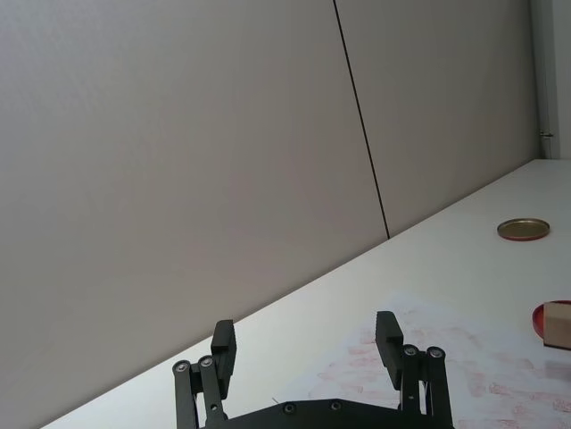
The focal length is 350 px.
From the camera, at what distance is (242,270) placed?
0.506 meters

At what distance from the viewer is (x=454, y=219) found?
0.513 m

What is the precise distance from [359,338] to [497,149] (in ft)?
1.822

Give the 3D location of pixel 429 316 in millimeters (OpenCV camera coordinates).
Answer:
(149, 103, 359)

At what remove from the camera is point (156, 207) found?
43.2cm

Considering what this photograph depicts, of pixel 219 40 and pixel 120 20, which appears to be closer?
pixel 120 20

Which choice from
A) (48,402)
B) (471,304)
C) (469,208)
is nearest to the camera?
(471,304)

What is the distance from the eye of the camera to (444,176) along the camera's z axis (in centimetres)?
66.0

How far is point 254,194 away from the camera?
1.627 ft

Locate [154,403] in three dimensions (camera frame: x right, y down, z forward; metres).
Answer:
(-0.130, 0.188, 0.349)

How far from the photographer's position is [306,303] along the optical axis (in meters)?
0.431

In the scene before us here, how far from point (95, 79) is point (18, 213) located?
0.164 metres

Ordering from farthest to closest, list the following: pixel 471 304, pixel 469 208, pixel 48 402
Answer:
pixel 469 208, pixel 48 402, pixel 471 304

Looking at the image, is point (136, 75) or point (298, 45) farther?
point (298, 45)

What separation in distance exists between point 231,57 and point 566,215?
481mm

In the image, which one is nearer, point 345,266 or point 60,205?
point 60,205

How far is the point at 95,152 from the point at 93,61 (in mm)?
97

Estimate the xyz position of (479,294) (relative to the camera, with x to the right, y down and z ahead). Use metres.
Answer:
(0.206, 0.083, 0.369)

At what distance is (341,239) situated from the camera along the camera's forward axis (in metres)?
0.575

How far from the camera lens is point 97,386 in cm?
42.8

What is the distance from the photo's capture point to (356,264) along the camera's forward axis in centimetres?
47.5

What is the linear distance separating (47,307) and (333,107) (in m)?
0.454

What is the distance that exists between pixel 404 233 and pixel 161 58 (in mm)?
395
